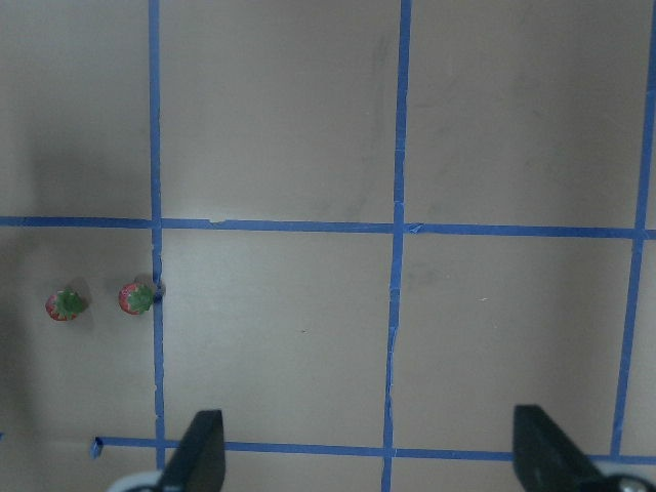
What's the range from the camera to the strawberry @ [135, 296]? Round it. 0.46 meters.
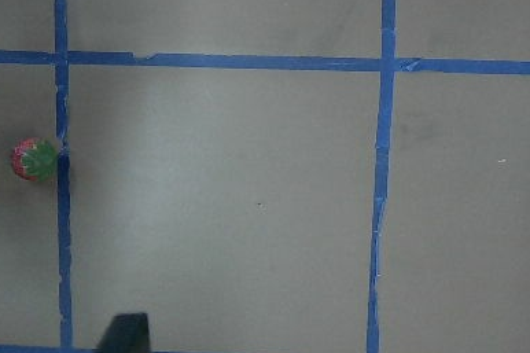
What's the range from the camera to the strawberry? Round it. 0.46 meters.
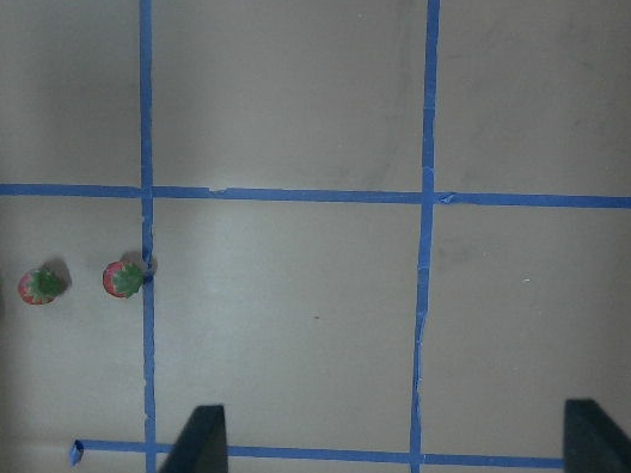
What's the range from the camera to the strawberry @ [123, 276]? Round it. 0.46 meters.
